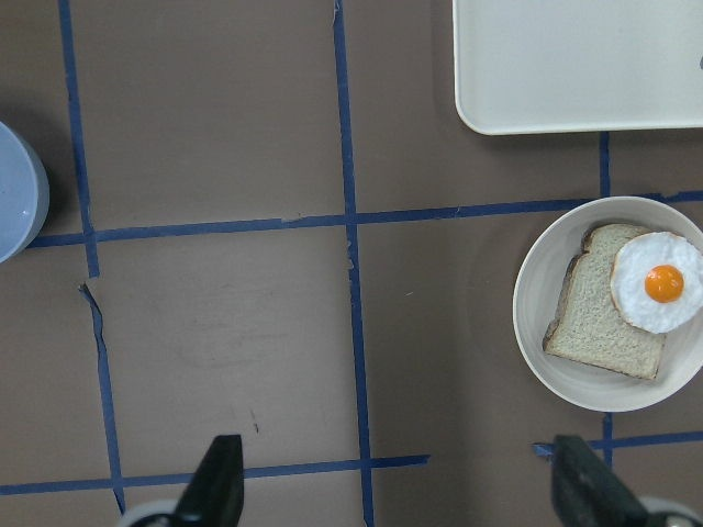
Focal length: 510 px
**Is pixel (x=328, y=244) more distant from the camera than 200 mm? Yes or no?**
yes

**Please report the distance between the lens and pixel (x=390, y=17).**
about 458 mm

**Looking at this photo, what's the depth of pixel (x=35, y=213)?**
about 418 mm

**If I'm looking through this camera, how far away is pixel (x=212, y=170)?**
about 466 mm

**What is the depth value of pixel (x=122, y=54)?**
about 453 mm

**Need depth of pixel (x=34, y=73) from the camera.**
about 452 mm

